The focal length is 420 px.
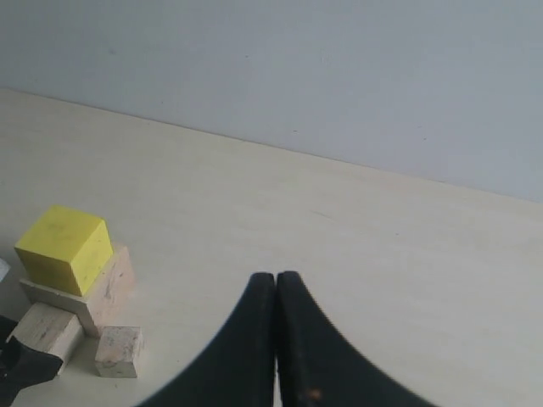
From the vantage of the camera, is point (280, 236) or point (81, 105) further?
point (81, 105)

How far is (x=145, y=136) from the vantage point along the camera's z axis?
2.507 ft

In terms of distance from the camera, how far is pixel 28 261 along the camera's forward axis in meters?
0.414

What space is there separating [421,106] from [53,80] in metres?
0.663

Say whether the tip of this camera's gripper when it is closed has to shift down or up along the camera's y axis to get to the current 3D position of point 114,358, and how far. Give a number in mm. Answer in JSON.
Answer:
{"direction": "down", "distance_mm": 142}

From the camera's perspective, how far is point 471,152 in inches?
26.73

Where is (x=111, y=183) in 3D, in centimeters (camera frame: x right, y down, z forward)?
(-25.2, -0.5, 66.9)

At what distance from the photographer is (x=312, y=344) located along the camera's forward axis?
0.260ft

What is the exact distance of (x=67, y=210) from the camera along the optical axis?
0.442 metres

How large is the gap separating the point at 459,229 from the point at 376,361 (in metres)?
0.273

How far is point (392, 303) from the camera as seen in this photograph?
0.547 metres

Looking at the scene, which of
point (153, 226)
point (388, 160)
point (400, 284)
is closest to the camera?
point (400, 284)

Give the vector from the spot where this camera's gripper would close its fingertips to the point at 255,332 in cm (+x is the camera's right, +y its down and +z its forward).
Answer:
(-0.4, -0.5, -3.7)

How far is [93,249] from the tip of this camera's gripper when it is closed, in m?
0.366

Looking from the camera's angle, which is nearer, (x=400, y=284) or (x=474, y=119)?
(x=400, y=284)

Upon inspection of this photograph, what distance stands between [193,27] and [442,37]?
0.365 meters

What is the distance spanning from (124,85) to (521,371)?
2.424 feet

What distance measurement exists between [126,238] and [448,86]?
513 mm

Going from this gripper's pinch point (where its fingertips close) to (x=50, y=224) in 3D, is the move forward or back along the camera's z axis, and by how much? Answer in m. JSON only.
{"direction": "forward", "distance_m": 0.305}

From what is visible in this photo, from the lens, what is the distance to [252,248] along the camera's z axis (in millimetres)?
595

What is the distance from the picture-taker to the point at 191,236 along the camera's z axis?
60.3 cm

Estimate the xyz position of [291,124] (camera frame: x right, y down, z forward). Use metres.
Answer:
(0.037, -0.109, 0.728)

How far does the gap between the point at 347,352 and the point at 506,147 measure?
0.687m

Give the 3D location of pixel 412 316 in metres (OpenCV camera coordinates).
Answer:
(0.182, 0.165, 0.536)

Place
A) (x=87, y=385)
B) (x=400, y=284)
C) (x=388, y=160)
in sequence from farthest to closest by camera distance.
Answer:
(x=388, y=160) → (x=400, y=284) → (x=87, y=385)

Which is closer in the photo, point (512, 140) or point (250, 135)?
point (512, 140)

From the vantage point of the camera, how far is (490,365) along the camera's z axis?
1.633 feet
